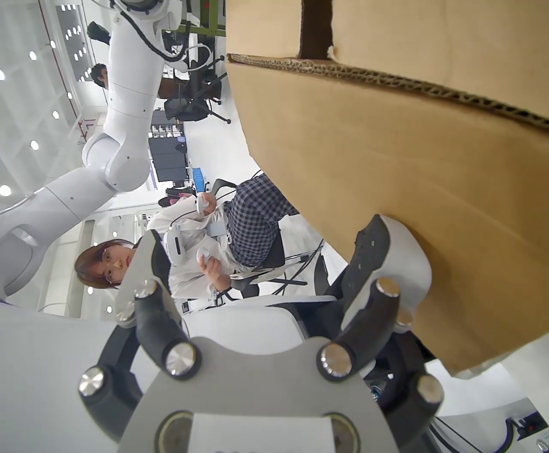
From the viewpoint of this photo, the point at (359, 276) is 8.8 centimetres away.
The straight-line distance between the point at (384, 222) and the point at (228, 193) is 101.7 centimetres.
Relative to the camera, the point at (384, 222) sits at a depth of 8.7 centimetres.
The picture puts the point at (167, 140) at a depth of 510.8 centimetres.
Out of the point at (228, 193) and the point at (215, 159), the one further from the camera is the point at (215, 159).
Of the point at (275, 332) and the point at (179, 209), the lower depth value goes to the point at (275, 332).
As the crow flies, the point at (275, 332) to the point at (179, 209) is 80.6 centimetres.
